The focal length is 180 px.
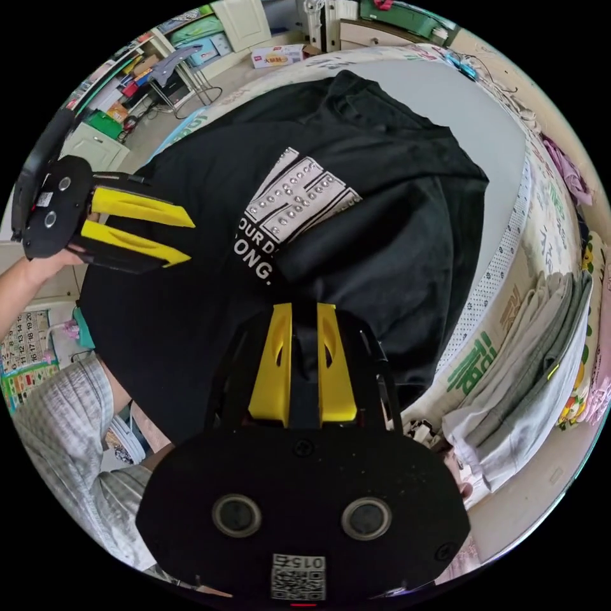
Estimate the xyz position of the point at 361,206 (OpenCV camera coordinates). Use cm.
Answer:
(5.3, -10.1, 15.1)

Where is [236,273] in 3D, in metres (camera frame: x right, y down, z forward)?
(-0.076, -0.041, 0.184)

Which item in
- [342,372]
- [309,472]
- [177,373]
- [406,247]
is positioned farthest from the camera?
[177,373]

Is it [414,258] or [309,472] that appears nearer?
[309,472]

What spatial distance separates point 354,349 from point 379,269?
9.0 centimetres

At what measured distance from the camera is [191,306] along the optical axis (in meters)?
0.19

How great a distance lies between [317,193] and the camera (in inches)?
6.40

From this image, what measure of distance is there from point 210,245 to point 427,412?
0.38 meters

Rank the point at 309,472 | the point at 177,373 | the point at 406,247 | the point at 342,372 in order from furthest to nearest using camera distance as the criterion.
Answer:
the point at 177,373 → the point at 406,247 → the point at 342,372 → the point at 309,472

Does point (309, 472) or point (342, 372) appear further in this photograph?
point (342, 372)

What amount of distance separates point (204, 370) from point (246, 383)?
0.600 feet

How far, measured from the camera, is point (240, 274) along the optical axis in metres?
0.18

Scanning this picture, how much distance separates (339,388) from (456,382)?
10.86 inches

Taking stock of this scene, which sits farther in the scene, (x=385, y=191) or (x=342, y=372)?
(x=385, y=191)

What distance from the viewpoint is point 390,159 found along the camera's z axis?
0.486ft

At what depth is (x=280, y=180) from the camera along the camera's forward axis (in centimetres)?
16.2

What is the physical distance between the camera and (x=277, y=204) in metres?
0.17

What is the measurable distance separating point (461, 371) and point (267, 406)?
299mm

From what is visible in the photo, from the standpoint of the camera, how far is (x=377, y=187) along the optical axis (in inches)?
6.17

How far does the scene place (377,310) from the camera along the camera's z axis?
16.0 centimetres

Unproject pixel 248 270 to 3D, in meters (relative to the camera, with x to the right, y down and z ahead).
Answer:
(-0.061, -0.043, 0.180)

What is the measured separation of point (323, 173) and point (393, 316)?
16.6 cm

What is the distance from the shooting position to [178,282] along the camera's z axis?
191 mm
